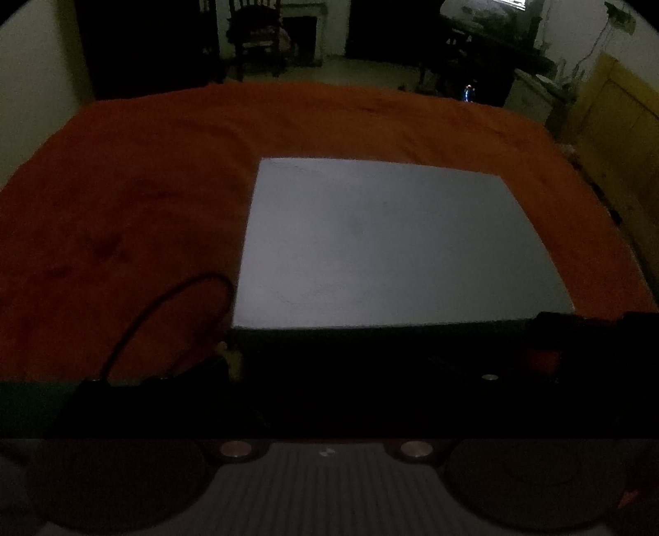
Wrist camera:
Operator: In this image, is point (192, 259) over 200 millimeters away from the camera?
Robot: Yes.
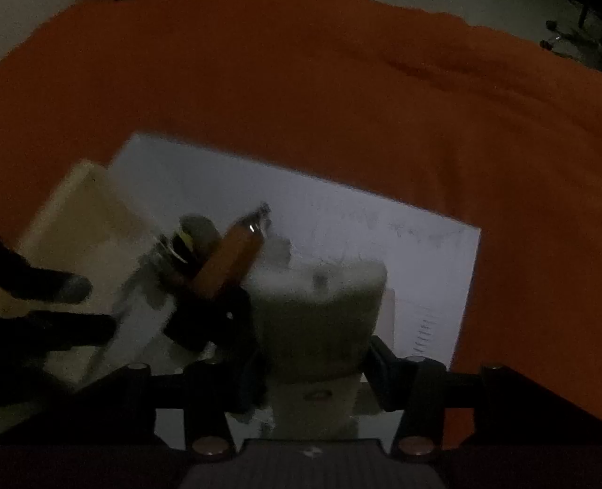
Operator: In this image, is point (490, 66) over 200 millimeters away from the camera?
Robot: Yes.
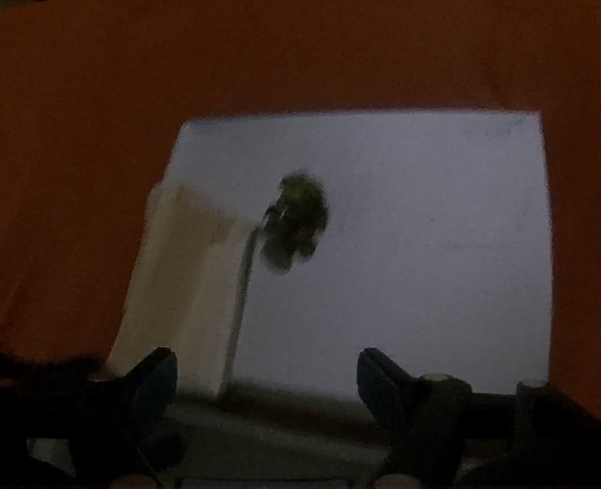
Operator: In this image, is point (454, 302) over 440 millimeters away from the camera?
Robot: No.
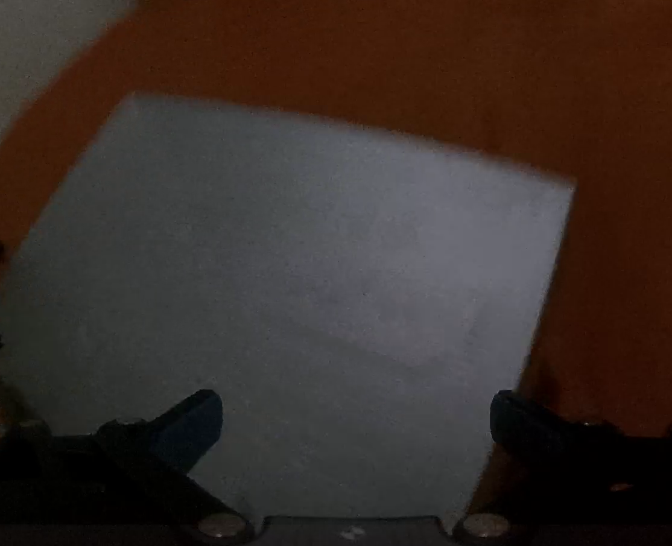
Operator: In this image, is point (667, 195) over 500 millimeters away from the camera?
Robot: No.
